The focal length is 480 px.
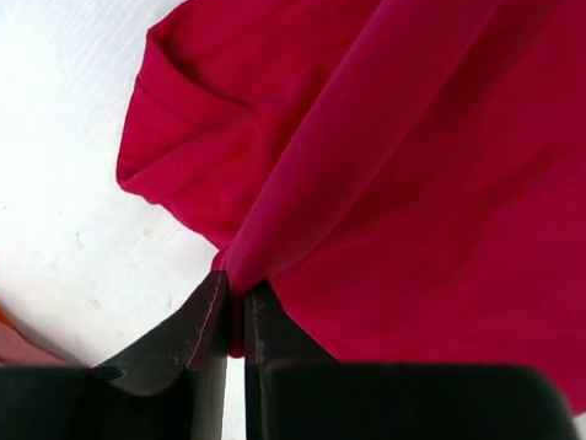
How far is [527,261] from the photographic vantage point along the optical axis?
189 mm

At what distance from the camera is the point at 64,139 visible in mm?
221

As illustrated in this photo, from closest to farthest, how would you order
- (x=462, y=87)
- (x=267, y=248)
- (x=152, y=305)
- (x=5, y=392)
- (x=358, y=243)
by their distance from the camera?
(x=5, y=392) < (x=267, y=248) < (x=462, y=87) < (x=358, y=243) < (x=152, y=305)

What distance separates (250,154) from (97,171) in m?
0.08

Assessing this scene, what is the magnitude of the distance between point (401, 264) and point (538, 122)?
0.07 m

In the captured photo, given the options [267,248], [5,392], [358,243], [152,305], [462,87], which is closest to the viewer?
[5,392]

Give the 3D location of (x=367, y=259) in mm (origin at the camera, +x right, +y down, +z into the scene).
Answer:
(30, 16, 197)

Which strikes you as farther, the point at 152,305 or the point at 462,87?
the point at 152,305

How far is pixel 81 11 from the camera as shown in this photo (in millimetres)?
199

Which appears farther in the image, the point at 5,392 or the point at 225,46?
the point at 225,46

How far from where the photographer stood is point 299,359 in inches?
3.21

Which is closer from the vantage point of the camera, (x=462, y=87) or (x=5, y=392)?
(x=5, y=392)

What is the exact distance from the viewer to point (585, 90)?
17.0 cm

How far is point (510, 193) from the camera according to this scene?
0.18m

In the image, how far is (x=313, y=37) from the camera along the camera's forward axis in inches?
7.34

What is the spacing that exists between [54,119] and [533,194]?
20.7 centimetres

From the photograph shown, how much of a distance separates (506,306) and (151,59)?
6.77 inches

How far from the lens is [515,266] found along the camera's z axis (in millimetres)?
190

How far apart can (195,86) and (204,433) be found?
0.447 feet

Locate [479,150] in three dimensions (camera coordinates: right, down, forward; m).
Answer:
(0.069, -0.026, 0.182)

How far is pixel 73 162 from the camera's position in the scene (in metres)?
0.22

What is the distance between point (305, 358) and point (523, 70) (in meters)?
0.14

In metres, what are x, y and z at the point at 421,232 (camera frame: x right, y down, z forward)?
(0.050, 0.005, 0.192)
